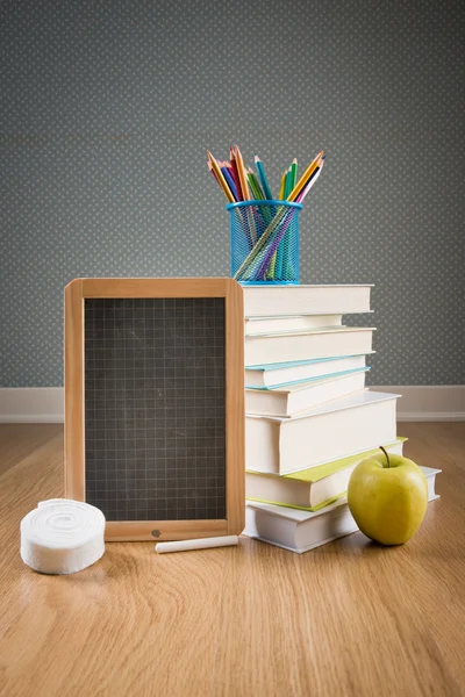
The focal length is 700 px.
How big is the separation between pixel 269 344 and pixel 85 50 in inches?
65.2

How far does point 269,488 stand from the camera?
1077 mm

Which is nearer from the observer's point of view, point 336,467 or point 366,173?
point 336,467

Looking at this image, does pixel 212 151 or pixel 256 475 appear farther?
pixel 212 151

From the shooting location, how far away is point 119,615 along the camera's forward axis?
803mm

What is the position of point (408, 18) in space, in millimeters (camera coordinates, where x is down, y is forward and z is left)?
(-1092, 2312, -581)

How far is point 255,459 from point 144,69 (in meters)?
1.68

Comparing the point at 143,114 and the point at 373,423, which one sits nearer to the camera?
the point at 373,423

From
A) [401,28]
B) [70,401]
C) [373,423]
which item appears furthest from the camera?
[401,28]

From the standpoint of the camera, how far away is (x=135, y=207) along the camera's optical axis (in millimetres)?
2340

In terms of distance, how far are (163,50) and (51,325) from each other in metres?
0.99

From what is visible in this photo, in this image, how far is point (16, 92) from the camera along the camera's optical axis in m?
2.33

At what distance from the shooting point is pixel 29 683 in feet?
2.14

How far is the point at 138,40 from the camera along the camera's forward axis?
232 centimetres

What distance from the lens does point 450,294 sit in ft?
7.77

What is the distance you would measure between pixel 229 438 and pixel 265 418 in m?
0.07

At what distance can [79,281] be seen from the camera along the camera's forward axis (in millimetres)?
1037

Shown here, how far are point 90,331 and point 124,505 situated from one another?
10.4 inches

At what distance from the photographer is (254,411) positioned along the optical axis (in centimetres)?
111

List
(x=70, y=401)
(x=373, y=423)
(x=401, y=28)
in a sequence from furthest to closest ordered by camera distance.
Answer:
(x=401, y=28) → (x=373, y=423) → (x=70, y=401)

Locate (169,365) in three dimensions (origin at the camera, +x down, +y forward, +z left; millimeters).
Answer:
(25, 1047, 95)

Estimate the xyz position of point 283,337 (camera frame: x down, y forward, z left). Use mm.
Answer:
(-18, 1118, -81)

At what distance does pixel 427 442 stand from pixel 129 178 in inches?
50.2
